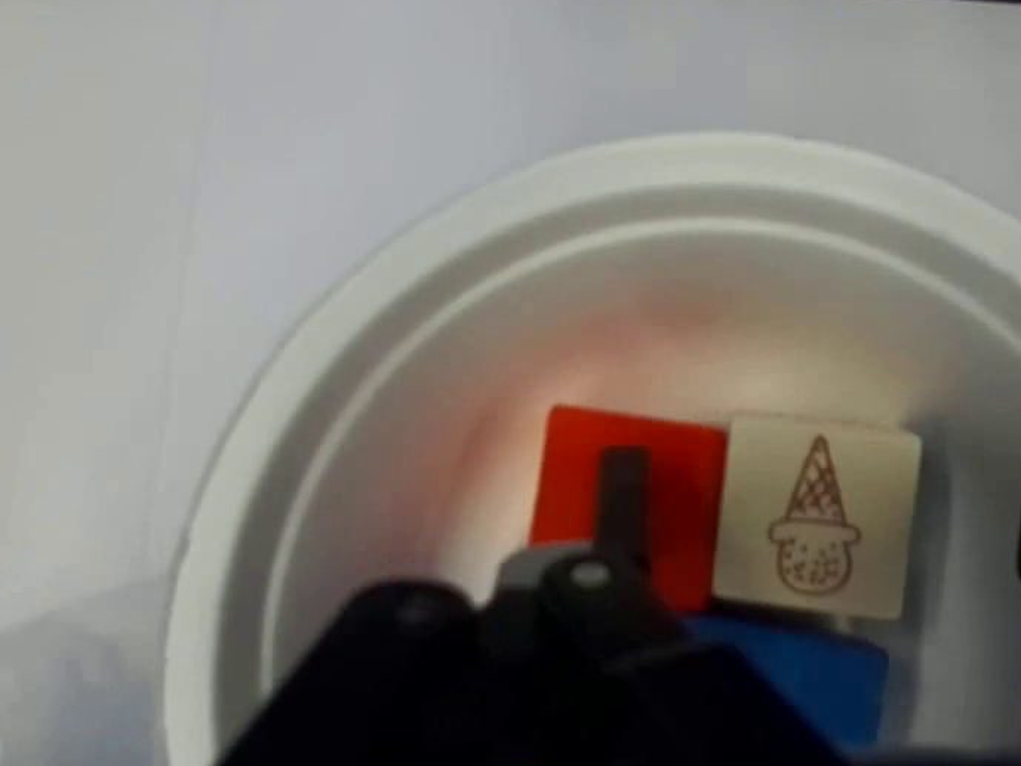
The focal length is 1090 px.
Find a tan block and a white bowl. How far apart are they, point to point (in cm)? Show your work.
Tan block: pixel (823, 476), depth ≈ 18.4 cm
White bowl: pixel (710, 276), depth ≈ 18.0 cm
Offset across the image ≈ 3.9 cm
Depth offset = 18.4 − 18.0 = 0.4 cm
Distance = √(offset across the image² + depth offset²) = √(3.9² + 0.4²) = 3.9 cm
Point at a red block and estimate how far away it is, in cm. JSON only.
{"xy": [683, 446], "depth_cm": 18.4}
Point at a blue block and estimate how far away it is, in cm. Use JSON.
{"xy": [823, 668], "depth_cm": 17.8}
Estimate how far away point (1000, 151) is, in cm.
22.1
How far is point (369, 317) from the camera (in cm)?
16.8
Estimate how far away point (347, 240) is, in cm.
22.5
